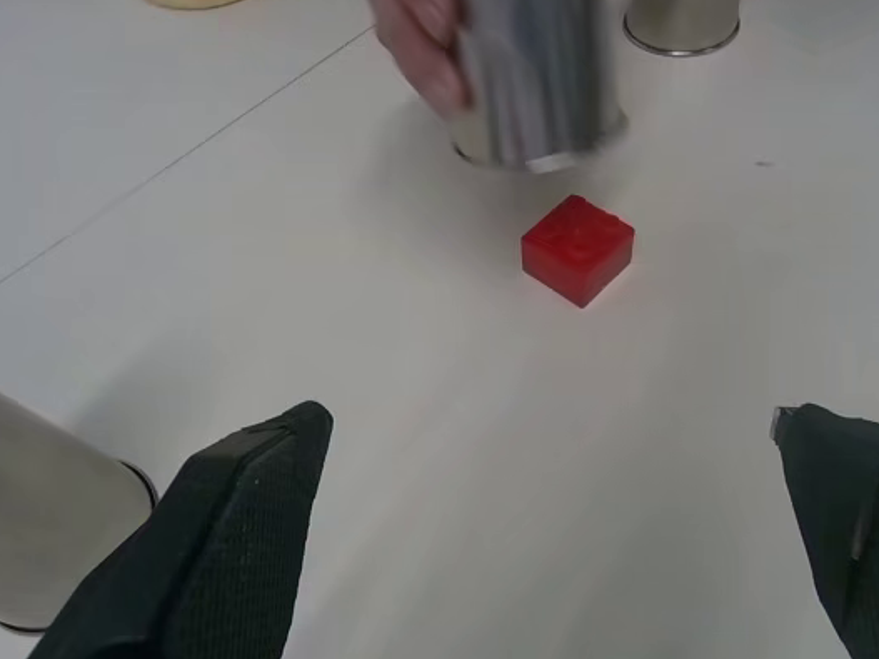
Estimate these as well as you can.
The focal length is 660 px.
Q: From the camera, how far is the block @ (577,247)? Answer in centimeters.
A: It's 24.8cm away.
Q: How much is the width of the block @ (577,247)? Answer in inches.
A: 1.5in wide.
